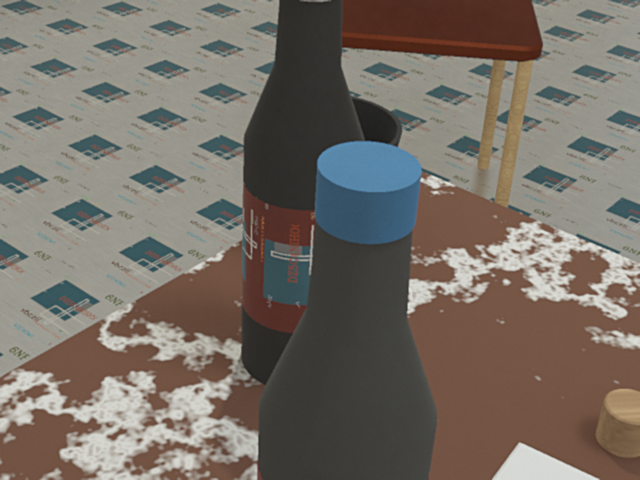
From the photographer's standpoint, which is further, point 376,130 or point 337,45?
point 376,130

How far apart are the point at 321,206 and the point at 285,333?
25.0 cm

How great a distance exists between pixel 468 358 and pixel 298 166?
176 millimetres

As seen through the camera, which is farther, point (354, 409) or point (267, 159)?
point (267, 159)

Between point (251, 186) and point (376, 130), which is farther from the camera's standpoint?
point (376, 130)

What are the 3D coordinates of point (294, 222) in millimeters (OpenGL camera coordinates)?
(-12, 9, -498)

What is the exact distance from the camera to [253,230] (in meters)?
0.51

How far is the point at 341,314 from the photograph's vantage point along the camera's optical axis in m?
0.30

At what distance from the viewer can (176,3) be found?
3224 mm

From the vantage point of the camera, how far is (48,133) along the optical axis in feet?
8.05

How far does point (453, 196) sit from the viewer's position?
74.3 centimetres

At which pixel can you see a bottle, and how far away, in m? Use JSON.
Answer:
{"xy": [354, 335], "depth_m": 0.308}

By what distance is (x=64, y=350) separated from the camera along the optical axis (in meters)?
0.58

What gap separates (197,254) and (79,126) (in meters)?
0.63

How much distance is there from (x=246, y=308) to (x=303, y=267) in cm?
5.1

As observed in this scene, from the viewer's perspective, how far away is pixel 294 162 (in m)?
0.48

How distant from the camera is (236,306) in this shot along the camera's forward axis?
619 mm

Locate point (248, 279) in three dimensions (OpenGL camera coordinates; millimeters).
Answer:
(-37, -21, -535)
